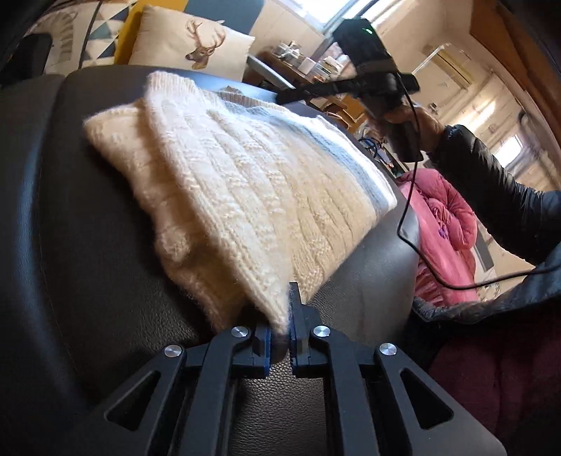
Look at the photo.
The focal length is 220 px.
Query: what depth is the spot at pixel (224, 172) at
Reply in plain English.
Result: The spot at pixel (224, 172) lies at roughly 12.0 cm from the camera.
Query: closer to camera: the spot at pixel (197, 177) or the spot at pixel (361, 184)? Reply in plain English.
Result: Between the spot at pixel (197, 177) and the spot at pixel (361, 184), the one that comes first in depth is the spot at pixel (197, 177).
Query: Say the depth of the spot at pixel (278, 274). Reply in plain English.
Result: The spot at pixel (278, 274) sits 10.9 cm from the camera.
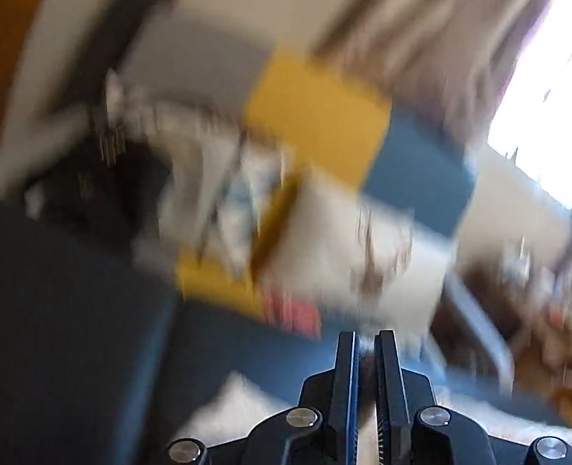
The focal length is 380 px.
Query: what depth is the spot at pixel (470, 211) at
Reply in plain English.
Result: The spot at pixel (470, 211) lies at roughly 140.8 cm from the camera.
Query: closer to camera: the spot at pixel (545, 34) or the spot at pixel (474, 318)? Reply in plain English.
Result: Between the spot at pixel (545, 34) and the spot at pixel (474, 318), the one that comes first in depth is the spot at pixel (474, 318).
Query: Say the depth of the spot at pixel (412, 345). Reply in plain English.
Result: The spot at pixel (412, 345) sits 102.8 cm from the camera.
